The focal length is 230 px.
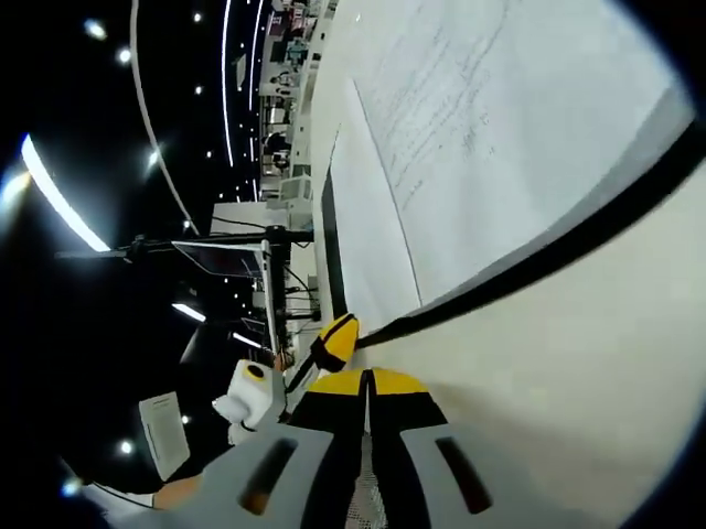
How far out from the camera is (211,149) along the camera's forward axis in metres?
3.68

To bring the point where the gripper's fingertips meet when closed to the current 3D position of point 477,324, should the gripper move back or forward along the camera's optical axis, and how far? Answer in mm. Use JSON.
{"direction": "back", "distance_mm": 29}

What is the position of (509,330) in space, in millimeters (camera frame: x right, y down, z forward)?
(60, 25, 79)

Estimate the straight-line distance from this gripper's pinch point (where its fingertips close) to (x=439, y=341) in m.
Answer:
0.05

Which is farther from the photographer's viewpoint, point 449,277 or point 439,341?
point 439,341

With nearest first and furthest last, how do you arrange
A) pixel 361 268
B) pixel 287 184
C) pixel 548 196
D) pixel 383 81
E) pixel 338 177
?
1. pixel 548 196
2. pixel 383 81
3. pixel 361 268
4. pixel 338 177
5. pixel 287 184

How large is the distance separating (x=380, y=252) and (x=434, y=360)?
0.09 meters

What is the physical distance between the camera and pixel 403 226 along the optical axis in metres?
0.14

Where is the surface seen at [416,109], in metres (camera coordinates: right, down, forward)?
(0.032, -0.093, 0.110)

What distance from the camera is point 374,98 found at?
16.5cm

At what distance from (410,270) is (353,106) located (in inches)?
8.66

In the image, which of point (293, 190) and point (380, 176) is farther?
point (293, 190)

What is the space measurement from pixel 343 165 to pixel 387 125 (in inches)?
6.26

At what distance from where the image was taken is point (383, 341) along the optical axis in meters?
0.20

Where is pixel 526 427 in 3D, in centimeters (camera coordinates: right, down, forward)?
(6.8, 6.5, 6.1)

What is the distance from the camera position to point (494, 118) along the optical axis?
0.06 metres

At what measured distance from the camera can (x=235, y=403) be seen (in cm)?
20.0

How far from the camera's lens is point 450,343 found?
0.12 metres

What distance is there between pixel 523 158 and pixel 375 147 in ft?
0.47

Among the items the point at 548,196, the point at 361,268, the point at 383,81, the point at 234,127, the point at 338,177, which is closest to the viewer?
the point at 548,196

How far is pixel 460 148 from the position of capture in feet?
0.27

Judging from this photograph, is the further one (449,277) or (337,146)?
(337,146)

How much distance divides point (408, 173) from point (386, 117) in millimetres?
63

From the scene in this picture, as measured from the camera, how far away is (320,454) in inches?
1.77

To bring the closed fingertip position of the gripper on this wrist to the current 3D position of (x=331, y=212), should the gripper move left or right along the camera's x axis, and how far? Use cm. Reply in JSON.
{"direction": "left", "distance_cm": 5.7}

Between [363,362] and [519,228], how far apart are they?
0.769 feet

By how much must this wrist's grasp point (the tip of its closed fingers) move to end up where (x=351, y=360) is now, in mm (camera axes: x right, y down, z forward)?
(-18, 66, 181)
